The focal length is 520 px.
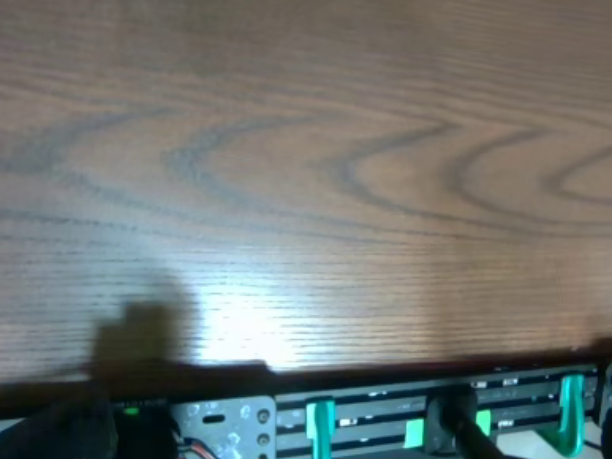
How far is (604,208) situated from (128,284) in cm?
40.4

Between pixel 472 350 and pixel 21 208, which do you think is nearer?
pixel 21 208

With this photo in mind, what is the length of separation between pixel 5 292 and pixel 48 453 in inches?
12.70

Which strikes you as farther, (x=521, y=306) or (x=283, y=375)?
(x=521, y=306)

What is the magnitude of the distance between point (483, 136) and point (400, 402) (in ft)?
0.745

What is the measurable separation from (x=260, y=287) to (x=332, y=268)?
0.058m

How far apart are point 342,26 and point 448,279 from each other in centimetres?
21.6

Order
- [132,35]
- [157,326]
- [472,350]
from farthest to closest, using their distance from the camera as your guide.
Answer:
[472,350]
[157,326]
[132,35]

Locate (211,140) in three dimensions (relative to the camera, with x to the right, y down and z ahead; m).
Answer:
(-0.065, -0.063, 0.369)

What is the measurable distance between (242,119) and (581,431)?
1.299 feet

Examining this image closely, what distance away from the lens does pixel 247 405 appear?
37.6 cm

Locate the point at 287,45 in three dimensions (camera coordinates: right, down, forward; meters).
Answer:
(-0.012, -0.130, 0.368)

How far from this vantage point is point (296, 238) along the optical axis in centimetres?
39.2

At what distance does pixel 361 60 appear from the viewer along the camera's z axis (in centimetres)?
37.9

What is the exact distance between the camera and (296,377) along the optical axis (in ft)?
1.346

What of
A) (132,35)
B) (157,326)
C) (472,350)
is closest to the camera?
(132,35)

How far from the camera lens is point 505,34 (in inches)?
15.56

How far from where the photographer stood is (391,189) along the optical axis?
15.72 inches

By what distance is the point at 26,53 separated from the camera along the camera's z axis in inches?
13.42

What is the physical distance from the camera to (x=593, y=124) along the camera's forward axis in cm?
42.3

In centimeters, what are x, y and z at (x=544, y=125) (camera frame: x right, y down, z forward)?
(20.1, -8.7, 41.5)

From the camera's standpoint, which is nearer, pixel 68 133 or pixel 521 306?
pixel 68 133

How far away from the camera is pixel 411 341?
42.4cm
